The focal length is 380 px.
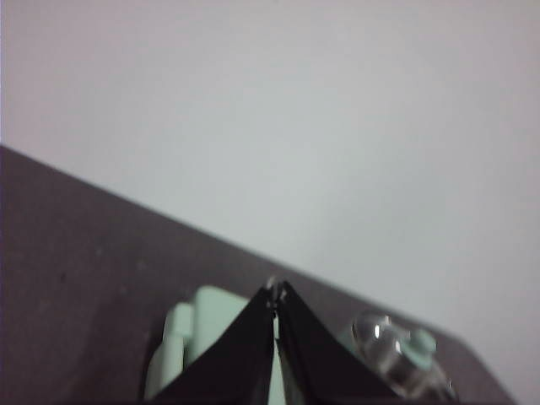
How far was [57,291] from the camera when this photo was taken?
1.515ft

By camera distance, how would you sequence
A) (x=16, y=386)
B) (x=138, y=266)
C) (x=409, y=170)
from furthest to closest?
(x=409, y=170)
(x=138, y=266)
(x=16, y=386)

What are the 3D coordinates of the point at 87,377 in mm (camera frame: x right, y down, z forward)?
(-192, 177, 391)

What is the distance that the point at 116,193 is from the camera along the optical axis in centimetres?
72.8

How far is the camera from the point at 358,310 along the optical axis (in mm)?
886

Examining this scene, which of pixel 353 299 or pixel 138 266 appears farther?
pixel 353 299

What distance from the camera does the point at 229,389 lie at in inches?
2.70

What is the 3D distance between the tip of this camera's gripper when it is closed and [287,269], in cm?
74.9

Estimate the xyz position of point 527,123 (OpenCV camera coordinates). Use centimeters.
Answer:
(55.4, -17.5, 84.9)

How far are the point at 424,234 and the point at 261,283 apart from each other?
0.438 meters

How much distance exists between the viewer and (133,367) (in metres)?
0.431

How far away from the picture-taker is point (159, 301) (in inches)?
21.46

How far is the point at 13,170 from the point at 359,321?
582mm

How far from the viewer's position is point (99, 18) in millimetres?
598

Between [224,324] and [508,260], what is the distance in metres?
0.901

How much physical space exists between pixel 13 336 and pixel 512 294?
118.6 cm

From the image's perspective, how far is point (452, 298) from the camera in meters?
1.055

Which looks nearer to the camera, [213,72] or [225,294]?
[225,294]

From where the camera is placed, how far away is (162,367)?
374mm

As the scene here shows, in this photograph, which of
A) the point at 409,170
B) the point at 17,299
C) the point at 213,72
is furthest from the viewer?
the point at 409,170

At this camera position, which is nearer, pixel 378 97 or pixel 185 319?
pixel 185 319

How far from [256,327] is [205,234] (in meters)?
0.711

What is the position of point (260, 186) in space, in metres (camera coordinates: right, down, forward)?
(-0.033, -0.033, 0.786)

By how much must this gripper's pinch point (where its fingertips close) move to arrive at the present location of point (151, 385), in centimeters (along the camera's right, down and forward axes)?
(-12.4, 15.1, 25.8)

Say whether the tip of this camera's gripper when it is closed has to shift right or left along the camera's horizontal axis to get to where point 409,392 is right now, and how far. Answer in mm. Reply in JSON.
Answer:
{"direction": "right", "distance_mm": 177}

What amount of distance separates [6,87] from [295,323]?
71.5 centimetres

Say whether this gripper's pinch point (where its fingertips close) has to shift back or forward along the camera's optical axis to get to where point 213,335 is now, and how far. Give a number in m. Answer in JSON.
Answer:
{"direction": "forward", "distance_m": 0.290}
